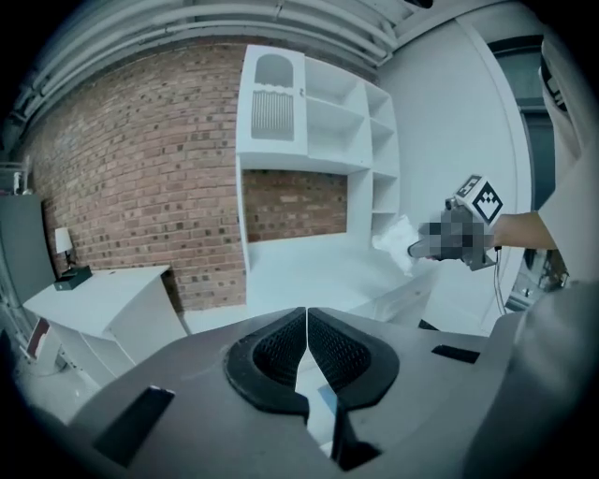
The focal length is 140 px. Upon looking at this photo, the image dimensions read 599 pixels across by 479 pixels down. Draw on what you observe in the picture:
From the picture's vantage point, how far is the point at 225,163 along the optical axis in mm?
716

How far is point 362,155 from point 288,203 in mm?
556

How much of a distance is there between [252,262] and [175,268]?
0.549m

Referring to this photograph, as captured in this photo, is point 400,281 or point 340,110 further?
point 340,110

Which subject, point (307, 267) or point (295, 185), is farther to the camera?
point (295, 185)

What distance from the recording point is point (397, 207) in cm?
86.5

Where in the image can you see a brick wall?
[140,178]

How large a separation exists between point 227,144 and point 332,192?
774 mm

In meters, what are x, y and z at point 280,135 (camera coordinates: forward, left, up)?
(0.519, 0.092, 0.437)

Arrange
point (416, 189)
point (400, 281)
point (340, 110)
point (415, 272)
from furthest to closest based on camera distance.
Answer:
point (416, 189)
point (340, 110)
point (415, 272)
point (400, 281)

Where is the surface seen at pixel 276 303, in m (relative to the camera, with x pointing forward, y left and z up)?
(0.400, 0.077, -0.201)

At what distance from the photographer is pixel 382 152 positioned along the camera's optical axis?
866 mm

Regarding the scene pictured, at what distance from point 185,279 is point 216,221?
44.6cm

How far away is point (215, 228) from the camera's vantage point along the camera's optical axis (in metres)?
0.773

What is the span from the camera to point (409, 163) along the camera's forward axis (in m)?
0.958

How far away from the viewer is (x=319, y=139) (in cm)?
81.3

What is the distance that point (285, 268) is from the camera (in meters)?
0.640

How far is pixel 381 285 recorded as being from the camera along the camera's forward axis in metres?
0.465
